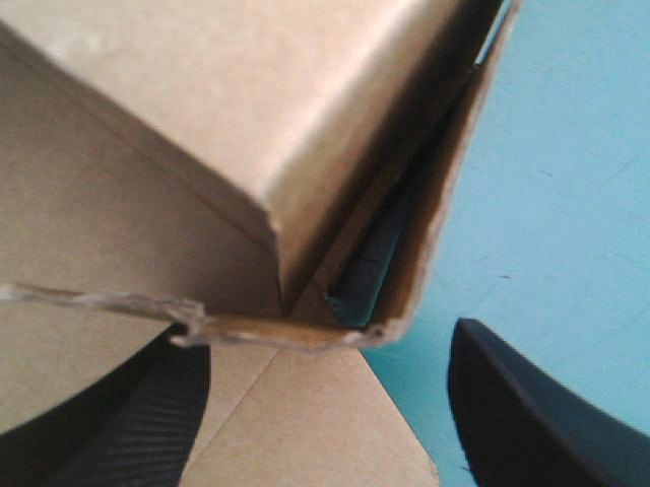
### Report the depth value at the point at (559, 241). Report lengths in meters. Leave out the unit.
0.24

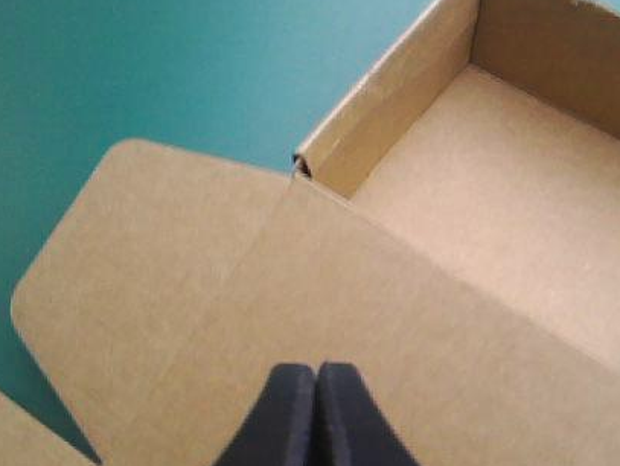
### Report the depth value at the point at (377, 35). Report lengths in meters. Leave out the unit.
0.53

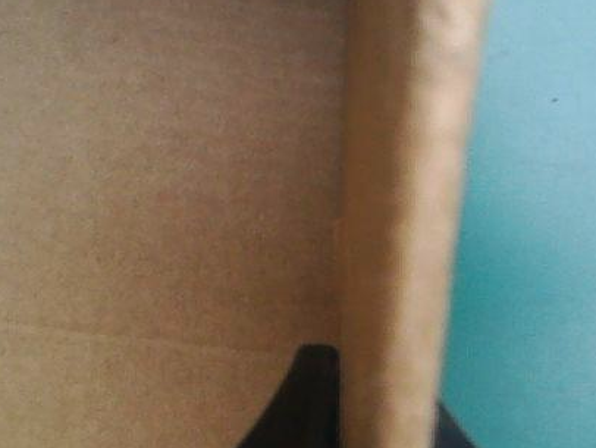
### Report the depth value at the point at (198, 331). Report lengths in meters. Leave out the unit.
0.19

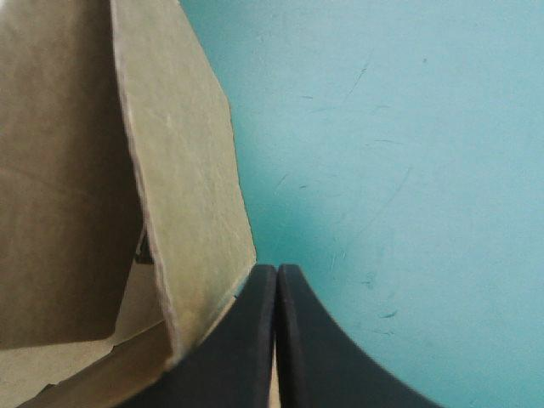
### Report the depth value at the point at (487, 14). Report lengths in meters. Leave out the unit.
0.25

